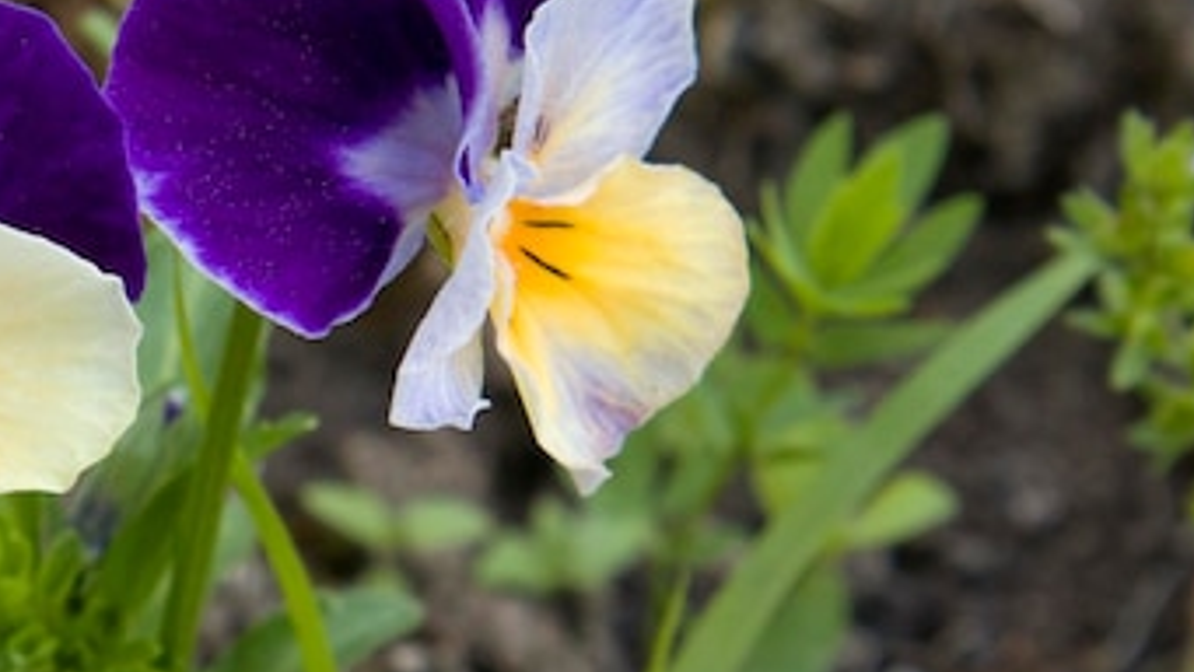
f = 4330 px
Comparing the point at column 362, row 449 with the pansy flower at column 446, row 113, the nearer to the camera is the pansy flower at column 446, row 113.
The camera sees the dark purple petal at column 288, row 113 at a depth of 25.3 cm.
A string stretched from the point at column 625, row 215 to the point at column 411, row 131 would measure 1.5 cm.
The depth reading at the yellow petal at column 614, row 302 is 25.0 cm.
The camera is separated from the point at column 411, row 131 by 25.6 cm.
